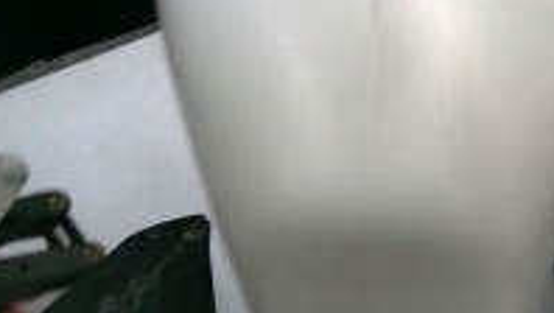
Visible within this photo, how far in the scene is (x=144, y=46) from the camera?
39.2 centimetres

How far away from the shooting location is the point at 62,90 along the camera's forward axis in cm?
37.3

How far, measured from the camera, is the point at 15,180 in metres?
0.161

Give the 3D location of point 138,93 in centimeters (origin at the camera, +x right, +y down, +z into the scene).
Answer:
(-7.3, -3.4, 36.1)

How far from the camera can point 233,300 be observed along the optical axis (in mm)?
259

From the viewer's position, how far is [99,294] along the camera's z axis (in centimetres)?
7.7

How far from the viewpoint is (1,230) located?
0.221 meters

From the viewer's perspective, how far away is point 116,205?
0.306m

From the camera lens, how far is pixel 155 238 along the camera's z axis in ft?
0.304

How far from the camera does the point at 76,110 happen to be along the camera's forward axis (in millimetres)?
359
